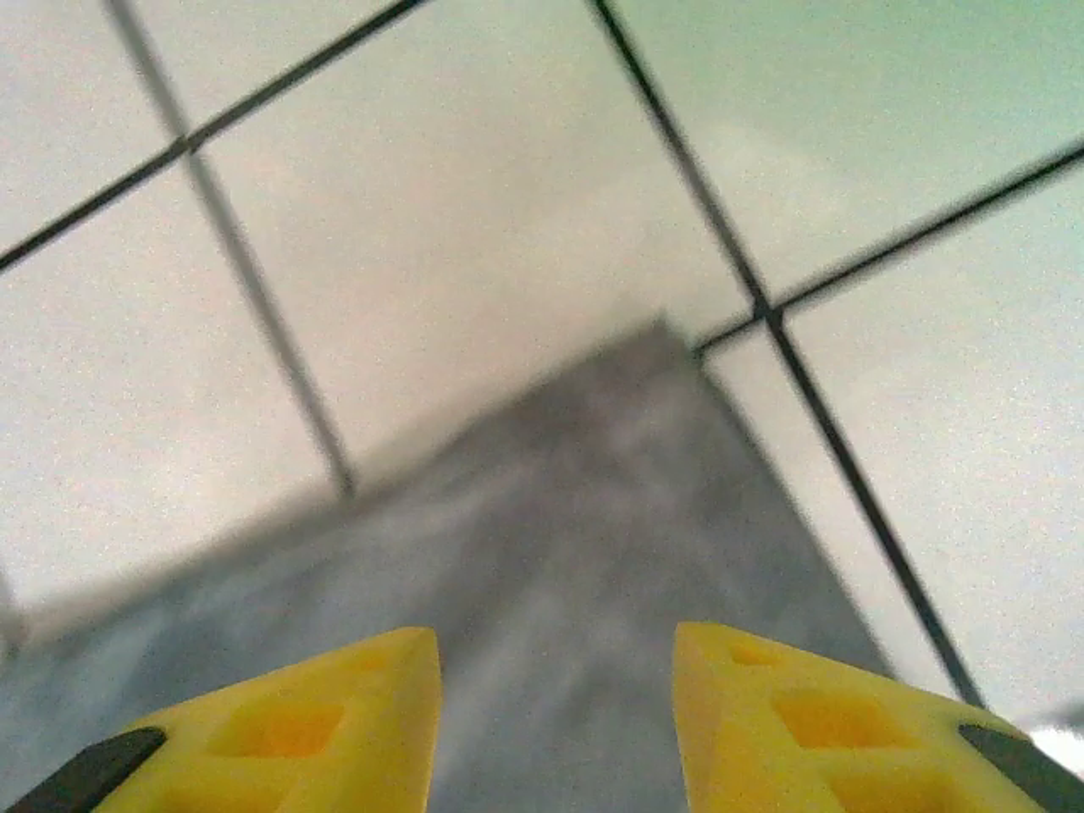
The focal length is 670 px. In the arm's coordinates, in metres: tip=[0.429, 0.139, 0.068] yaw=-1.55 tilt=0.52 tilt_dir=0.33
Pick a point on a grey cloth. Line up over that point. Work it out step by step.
Grey cloth: at (612, 508)
Spot straight below the gripper: (596, 577)
Gap right in the picture: about 0.003 m
Gap up in the picture: about 0.015 m
Picture right, in the arm's axes = (cos(yaw), sin(yaw)) = (cos(-1.55), sin(-1.55)) = (0.021, -1.000)
Picture up, in the arm's axes = (-sin(yaw), cos(yaw)) = (1.000, 0.021)
Move = gap right * picture right + gap up * picture up = 0.003 * (0.021, -1.000) + 0.015 * (1.000, 0.021) = (0.015, -0.003) m
New position = tip + move = (0.429, 0.139) + (0.015, -0.003) = (0.444, 0.136) m
Length of the move = sqrt(0.015^2 + (-0.003)^2) = 0.015 m
Lined up to begin with (within 0.02 m)? 0.015 < 0.02, so yes
